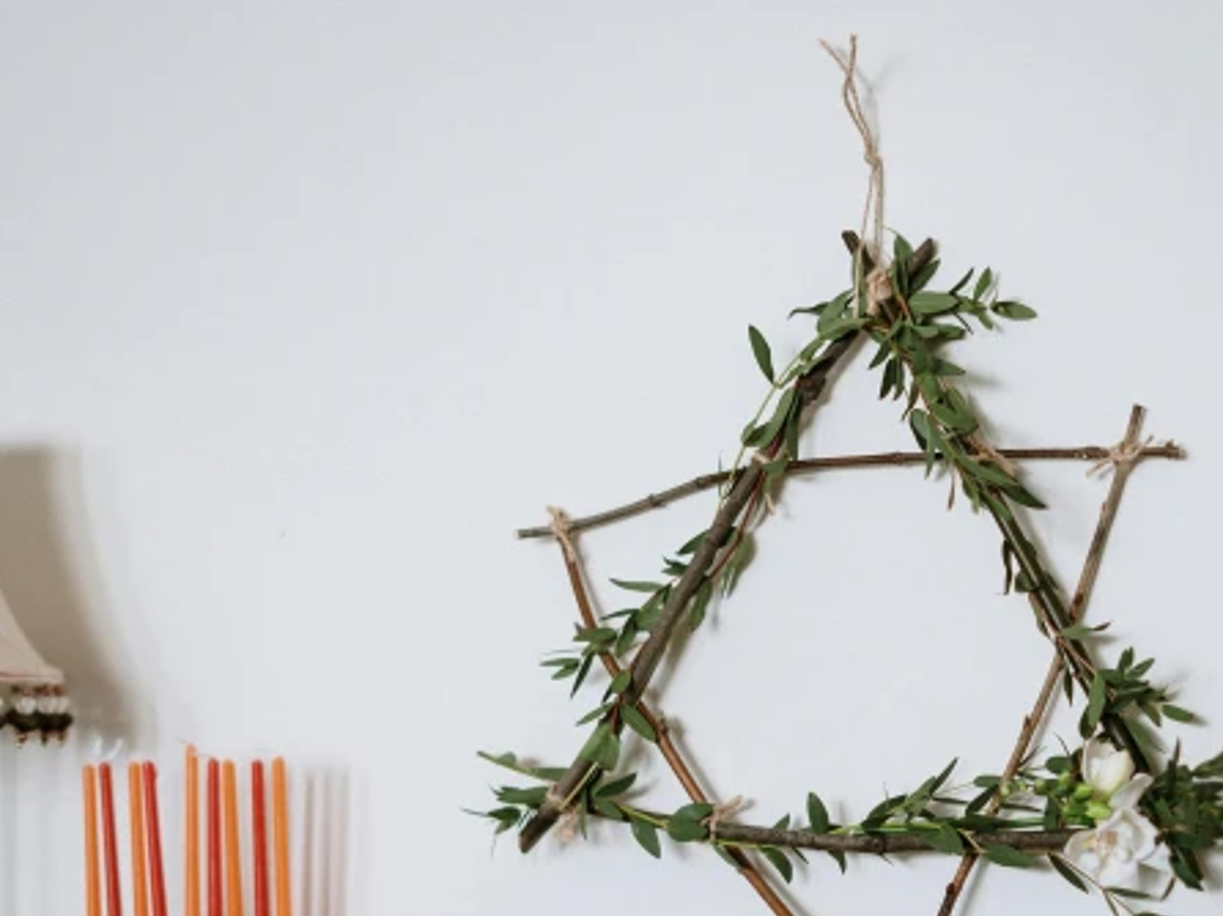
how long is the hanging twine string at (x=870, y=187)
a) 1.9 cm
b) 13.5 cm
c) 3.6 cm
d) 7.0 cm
b) 13.5 cm
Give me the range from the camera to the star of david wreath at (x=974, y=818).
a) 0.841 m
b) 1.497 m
b) 1.497 m
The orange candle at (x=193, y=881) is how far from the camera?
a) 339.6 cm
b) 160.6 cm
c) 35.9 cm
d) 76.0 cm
b) 160.6 cm
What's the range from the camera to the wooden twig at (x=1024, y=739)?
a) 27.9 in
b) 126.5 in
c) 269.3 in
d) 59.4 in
d) 59.4 in
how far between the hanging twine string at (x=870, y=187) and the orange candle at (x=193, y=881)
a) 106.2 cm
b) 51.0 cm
b) 51.0 cm
